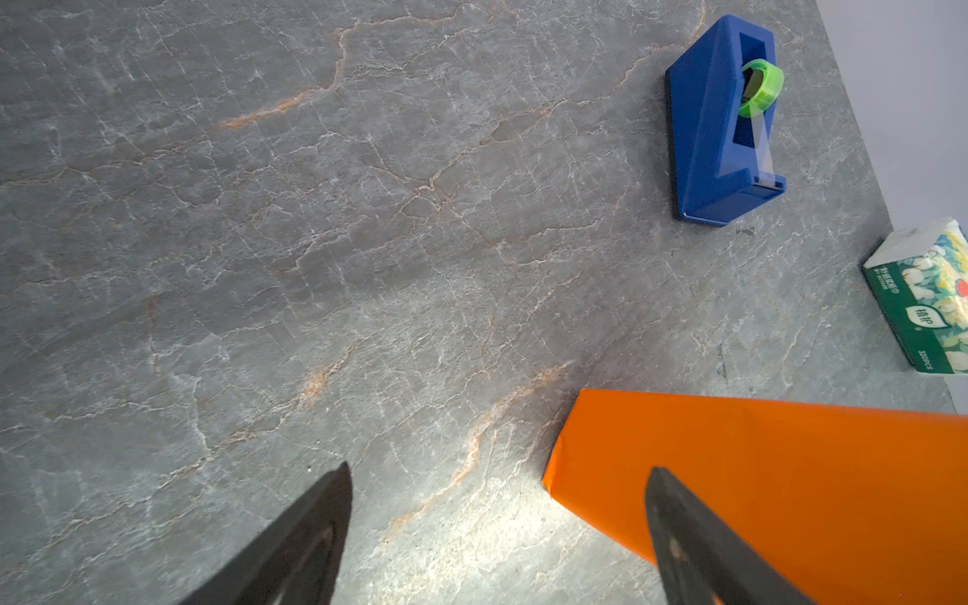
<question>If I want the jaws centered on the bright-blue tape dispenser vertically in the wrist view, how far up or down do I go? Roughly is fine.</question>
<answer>Around 8 centimeters up, I think.</answer>
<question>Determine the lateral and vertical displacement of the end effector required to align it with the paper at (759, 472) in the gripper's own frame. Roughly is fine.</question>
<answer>It's 11 centimeters right and 3 centimeters down.</answer>
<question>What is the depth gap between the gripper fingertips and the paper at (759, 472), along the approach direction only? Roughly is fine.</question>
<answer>Around 3 centimeters forward.</answer>
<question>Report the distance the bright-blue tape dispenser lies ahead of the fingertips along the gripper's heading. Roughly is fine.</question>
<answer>About 25 centimeters.</answer>
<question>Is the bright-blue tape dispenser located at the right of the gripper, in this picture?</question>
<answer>yes</answer>
